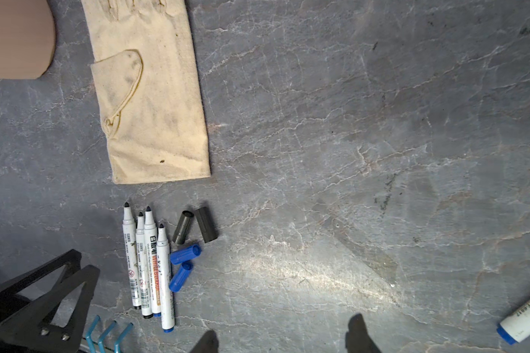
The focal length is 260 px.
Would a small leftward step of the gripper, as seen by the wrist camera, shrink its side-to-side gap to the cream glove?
yes
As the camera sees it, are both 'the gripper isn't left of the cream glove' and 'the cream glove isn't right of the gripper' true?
yes
